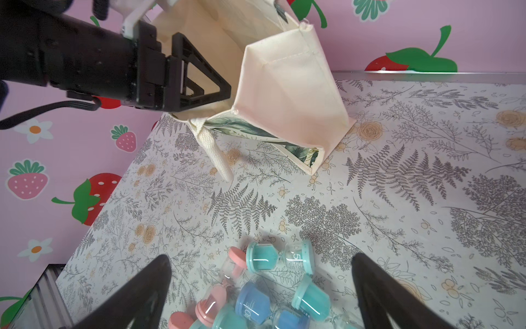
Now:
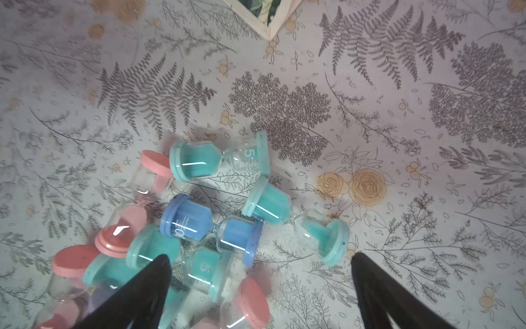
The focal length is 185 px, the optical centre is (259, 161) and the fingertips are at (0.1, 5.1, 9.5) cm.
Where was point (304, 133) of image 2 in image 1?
[341, 242]
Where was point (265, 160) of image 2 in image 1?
[308, 263]
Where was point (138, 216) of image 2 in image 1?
[221, 295]
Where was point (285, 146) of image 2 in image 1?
[326, 251]
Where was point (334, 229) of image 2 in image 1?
out of view
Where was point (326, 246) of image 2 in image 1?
out of view
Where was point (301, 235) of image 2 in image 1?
out of view
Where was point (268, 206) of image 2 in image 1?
[311, 302]
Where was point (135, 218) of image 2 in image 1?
[219, 296]
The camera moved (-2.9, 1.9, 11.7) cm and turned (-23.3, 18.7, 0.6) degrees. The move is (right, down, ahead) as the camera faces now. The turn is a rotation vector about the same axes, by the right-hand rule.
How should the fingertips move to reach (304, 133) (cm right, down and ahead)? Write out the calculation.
In image 1: (341, 242)
Lens distortion: small
Without the rotation = (341, 242) rotated by (23.3, -18.7, -0.6) degrees = (272, 158)
Shift in x = 272 − 304 = -32 px
Pixels from centre = 272 − 259 = 13 px
Depth = (focal length × move right − pixels from centre × move ahead) / shift = (185 × (-2.9) − 13 × 11.7) / (-32) = (-536.5 − 152.1) / (-32) = -688.6 / (-32) = 21.5 cm
Right of the camera ≈ 5.3 cm
Down from the camera ≈ -3.0 cm
From the fingertips = (right, down, depth) − fingertips = (5.3, -3.0, 21.5) − (0.1, 5.1, 9.5) = (5.2, -8.1, 12.0) cm
Would the fingertips close on that exact spot? no
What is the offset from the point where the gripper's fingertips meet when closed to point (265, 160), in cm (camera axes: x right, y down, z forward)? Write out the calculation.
In image 1: (308, 263)
Lens distortion: small
Without the rotation = (308, 263) rotated by (23.3, -18.7, -0.6) degrees = (244, 177)
Shift in x = 244 − 265 = -21 px
Pixels from centre = 244 − 259 = -15 px
Depth = (focal length × move right − pixels from centre × move ahead) / shift = (185 × (-2.9) − (-15) × 11.7) / (-21) = (-536.5 − (-175.5)) / (-21) = -361 / (-21) = 17.2 cm
Right of the camera = (x − centre x) × depth / focal length = (265 − 259) × 17.2 / 185 = 0.6 cm
Down from the camera = (y − centre y) × depth / focal length = (160 − 161) × 17.2 / 185 = -0.1 cm
From the fingertips = (right, down, depth) − fingertips = (0.6, -0.1, 17.2) − (0.1, 5.1, 9.5) = (0.5, -5.2, 7.7) cm
Would the fingertips close on that exact spot? no
